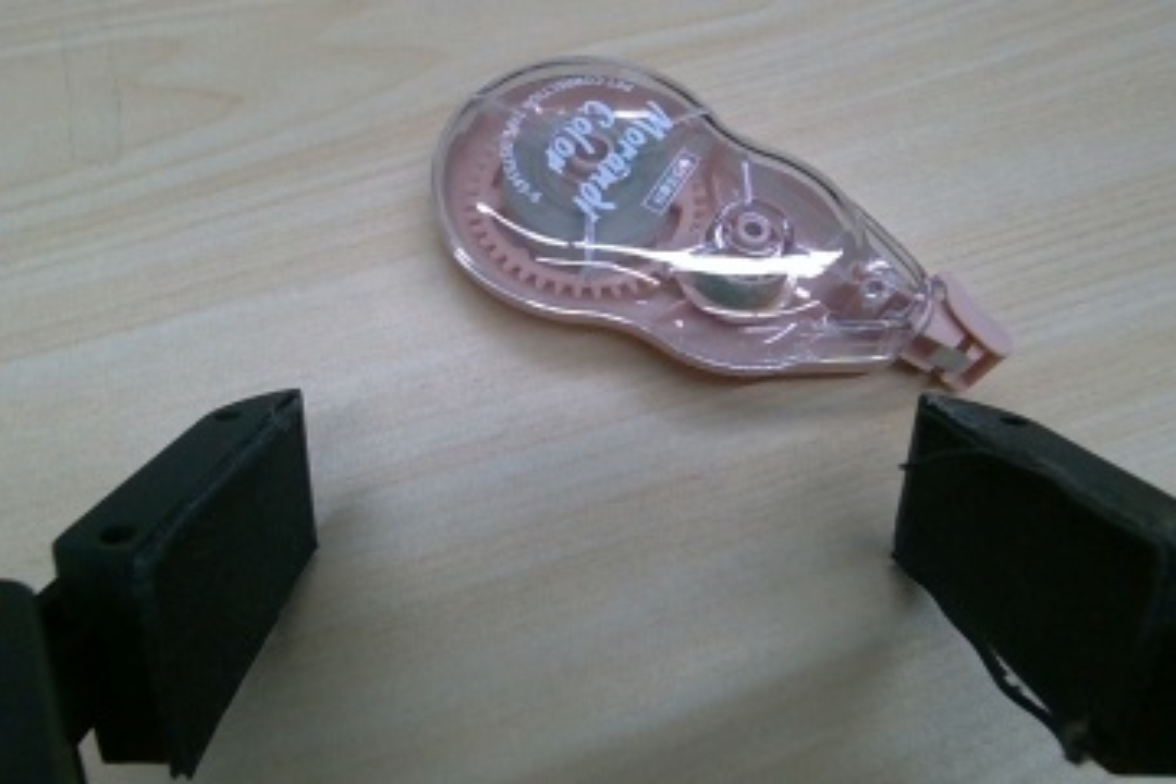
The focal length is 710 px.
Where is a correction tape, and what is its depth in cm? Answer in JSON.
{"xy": [684, 236], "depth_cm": 11.2}
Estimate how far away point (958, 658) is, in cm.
9.8
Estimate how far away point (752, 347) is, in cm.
11.0
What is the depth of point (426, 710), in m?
0.095
